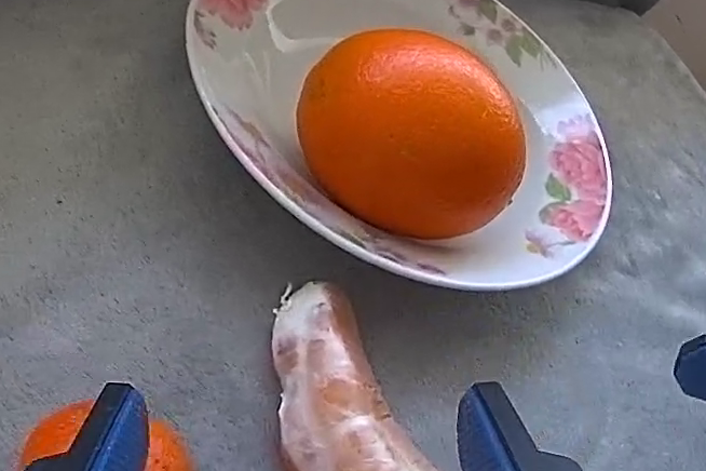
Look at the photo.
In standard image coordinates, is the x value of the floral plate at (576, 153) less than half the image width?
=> no
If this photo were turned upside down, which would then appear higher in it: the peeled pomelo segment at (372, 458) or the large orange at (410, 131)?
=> the peeled pomelo segment
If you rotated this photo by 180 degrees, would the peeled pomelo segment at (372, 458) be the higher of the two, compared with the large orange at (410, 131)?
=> yes
